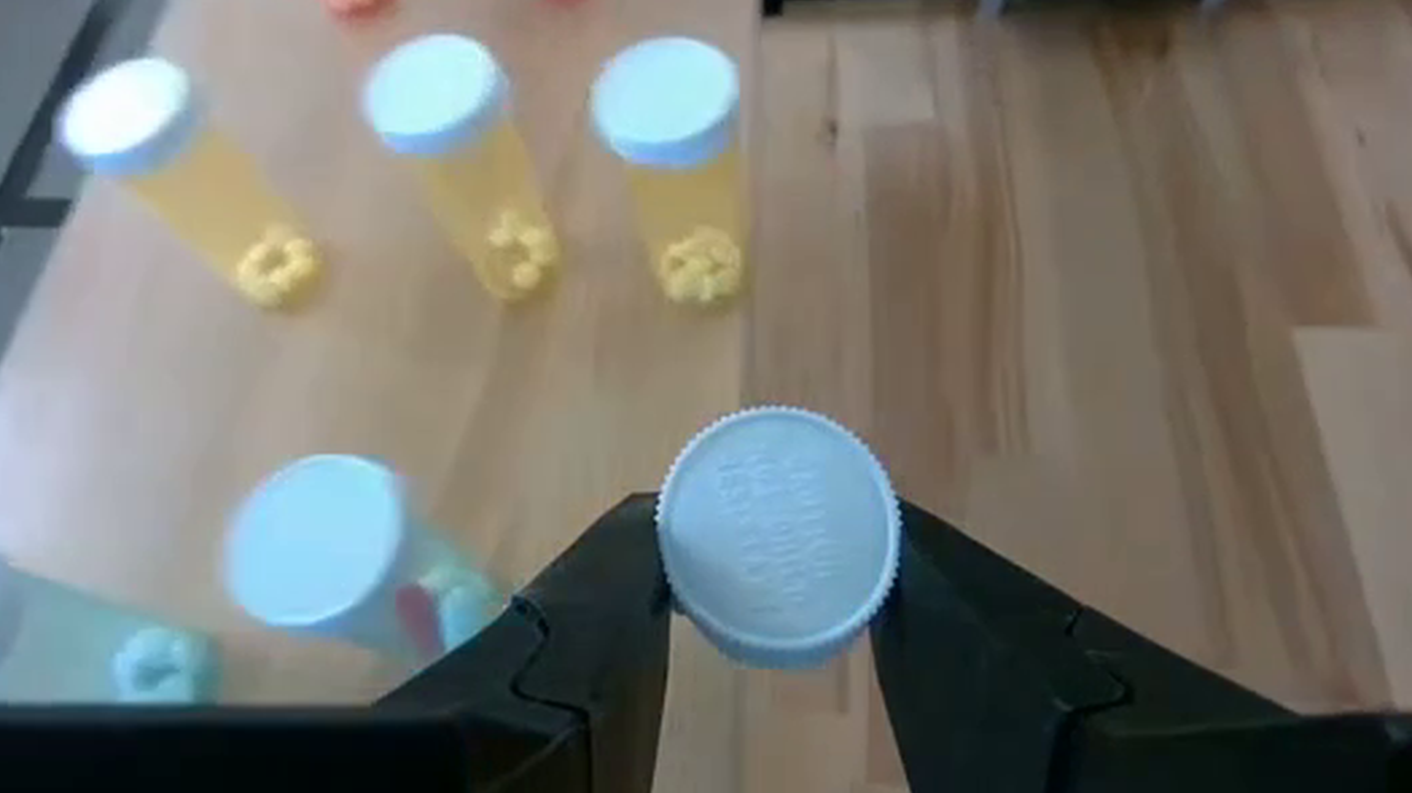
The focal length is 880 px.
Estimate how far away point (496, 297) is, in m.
0.21
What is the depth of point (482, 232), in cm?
19.2
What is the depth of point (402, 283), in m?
0.22
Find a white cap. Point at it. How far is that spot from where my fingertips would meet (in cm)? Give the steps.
Where the fingertips would meet: at (783, 538), depth ≈ 11.0 cm
White cap: at (773, 536), depth ≈ 9.0 cm
Ahead = object depth - fingertip depth = 9.0 - 11.0 = -2.0 cm
Right of the fingertips ≈ -0.3 cm
Down from the fingertips ≈ -0.3 cm
Total distance = √(ahead² + right² + down²) = √((-2.0)² + (-0.3)² + (-0.3)²) = 2.0 cm
